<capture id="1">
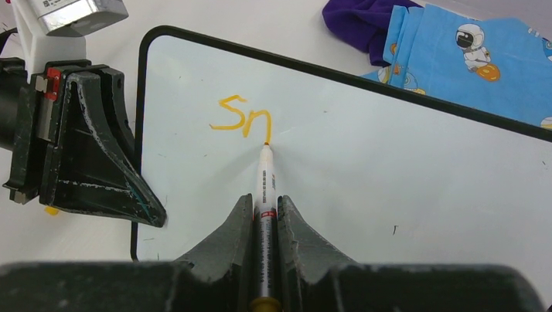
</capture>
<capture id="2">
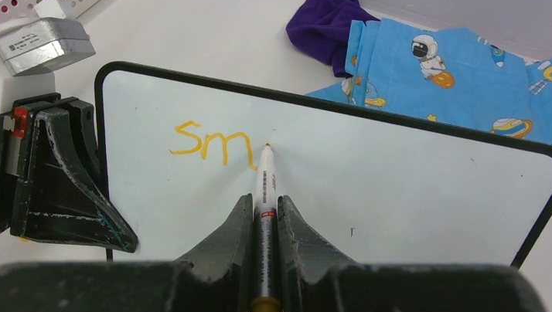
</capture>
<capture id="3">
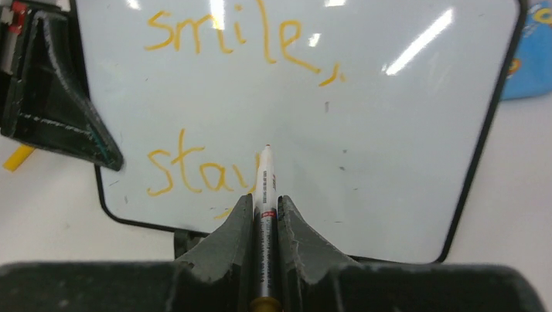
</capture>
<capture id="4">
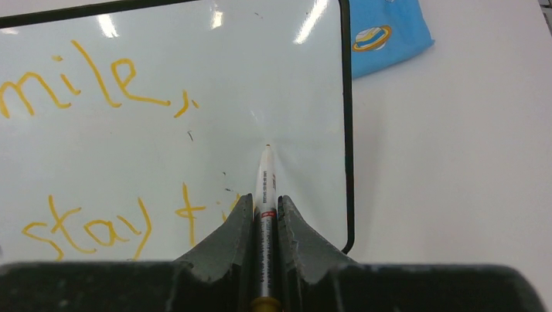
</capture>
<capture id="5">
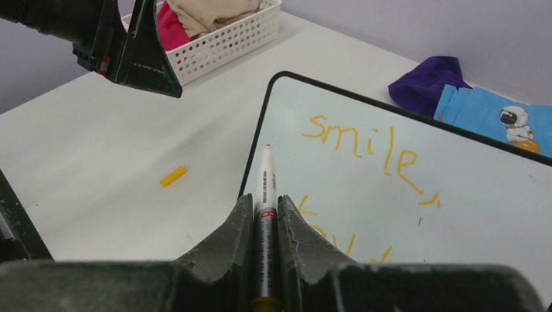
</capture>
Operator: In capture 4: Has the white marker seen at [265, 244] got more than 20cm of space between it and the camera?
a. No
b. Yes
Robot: a
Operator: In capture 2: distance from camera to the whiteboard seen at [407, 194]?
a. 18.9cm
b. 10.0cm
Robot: a
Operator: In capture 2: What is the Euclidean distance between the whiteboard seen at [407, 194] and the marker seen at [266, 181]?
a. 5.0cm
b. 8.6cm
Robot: b
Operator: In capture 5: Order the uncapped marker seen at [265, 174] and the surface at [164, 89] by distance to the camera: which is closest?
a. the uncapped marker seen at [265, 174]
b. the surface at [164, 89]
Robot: a
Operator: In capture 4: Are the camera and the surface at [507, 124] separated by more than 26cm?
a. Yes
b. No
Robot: a
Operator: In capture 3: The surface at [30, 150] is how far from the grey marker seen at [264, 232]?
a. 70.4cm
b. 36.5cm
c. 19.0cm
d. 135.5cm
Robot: b
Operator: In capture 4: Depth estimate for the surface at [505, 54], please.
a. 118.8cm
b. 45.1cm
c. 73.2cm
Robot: b
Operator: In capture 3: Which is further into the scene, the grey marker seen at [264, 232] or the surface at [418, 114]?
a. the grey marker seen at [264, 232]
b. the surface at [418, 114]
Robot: b
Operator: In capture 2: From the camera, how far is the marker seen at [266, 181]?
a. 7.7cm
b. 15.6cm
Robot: b
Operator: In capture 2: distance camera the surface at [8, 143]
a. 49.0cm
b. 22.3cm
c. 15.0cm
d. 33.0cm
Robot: b
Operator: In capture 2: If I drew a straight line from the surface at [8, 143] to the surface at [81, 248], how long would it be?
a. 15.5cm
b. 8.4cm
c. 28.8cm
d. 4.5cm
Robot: a
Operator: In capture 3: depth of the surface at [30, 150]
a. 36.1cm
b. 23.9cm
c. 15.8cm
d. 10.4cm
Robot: a
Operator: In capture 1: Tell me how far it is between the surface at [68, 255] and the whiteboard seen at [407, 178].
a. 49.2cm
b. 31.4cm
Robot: b
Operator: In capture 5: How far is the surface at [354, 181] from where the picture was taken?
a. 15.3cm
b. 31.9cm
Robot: b
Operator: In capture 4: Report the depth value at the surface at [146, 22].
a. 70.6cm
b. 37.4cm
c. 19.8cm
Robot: c
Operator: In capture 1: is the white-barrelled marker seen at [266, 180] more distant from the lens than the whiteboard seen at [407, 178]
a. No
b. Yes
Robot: a
